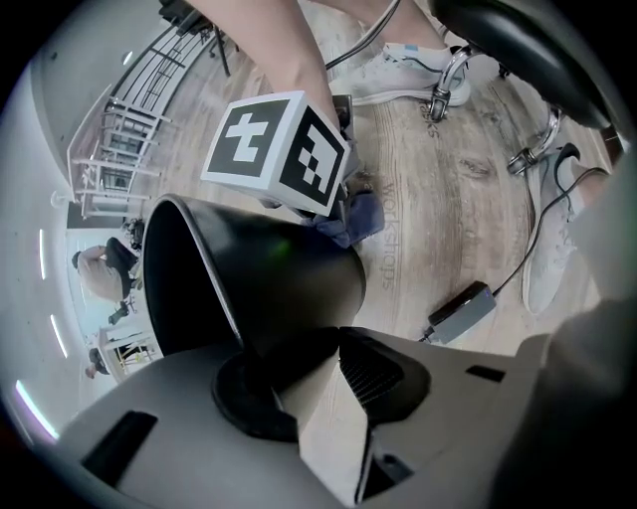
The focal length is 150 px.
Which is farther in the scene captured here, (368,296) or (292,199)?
(368,296)

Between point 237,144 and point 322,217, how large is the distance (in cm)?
13.7

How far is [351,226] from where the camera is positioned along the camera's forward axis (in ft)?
0.751

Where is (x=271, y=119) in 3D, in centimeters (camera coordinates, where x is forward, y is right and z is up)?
(6.9, -2.8, 7.9)

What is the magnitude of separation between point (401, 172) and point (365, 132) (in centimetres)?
11.4

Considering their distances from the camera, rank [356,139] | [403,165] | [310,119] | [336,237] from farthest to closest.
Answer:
[356,139]
[403,165]
[336,237]
[310,119]

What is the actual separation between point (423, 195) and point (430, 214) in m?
0.035

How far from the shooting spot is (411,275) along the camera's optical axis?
23.7 cm

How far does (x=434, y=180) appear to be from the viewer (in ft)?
0.694

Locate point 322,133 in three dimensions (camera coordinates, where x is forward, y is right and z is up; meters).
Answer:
(0.086, 0.002, 0.082)

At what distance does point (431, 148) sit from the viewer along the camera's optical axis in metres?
0.206

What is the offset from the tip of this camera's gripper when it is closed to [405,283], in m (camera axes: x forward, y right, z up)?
(0.132, 0.144, 0.000)

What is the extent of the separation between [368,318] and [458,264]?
0.190 meters

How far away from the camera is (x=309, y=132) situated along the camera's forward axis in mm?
78

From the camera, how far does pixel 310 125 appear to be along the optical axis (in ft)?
0.249

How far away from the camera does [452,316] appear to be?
18.4cm

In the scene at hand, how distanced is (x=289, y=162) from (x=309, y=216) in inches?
5.96

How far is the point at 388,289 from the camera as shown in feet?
0.831

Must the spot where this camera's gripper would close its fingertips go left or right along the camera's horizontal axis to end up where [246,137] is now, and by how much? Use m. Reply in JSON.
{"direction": "left", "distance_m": 0.054}

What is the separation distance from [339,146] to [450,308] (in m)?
0.284

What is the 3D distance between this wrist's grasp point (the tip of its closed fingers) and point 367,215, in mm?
176

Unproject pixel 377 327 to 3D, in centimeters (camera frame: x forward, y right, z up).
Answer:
(26.2, 11.2, -14.4)

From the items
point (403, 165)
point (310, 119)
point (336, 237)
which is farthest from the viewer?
point (403, 165)

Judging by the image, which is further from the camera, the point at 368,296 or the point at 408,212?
the point at 368,296

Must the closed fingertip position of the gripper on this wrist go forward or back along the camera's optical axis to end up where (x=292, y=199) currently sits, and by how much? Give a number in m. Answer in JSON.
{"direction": "back", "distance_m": 0.021}

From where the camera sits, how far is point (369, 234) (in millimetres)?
233

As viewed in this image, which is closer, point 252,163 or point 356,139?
point 252,163
